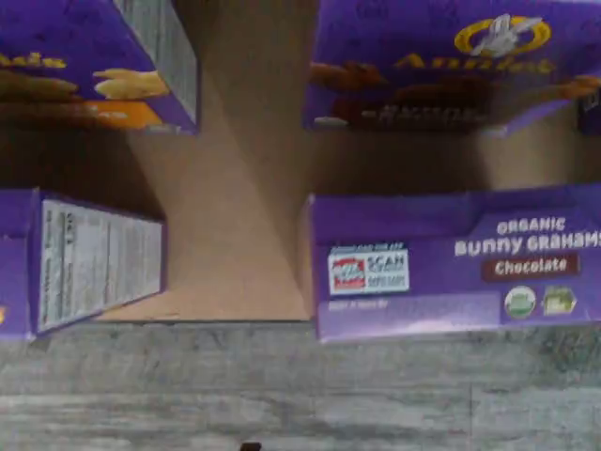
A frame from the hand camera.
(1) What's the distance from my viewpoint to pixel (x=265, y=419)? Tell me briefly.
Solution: In this image, the depth of pixel (x=265, y=419) is roughly 0.441 metres.
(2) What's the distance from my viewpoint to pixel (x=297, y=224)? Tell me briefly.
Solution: In this image, the depth of pixel (x=297, y=224) is roughly 0.379 metres.
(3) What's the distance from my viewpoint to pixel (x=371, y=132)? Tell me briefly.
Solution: In this image, the depth of pixel (x=371, y=132) is roughly 0.382 metres.
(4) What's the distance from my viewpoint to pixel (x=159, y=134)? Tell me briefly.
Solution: In this image, the depth of pixel (x=159, y=134) is roughly 0.374 metres.
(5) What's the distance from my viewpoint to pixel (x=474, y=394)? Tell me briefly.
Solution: In this image, the depth of pixel (x=474, y=394) is roughly 0.449 metres.
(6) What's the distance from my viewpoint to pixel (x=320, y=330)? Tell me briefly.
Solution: In this image, the depth of pixel (x=320, y=330) is roughly 0.176 metres.
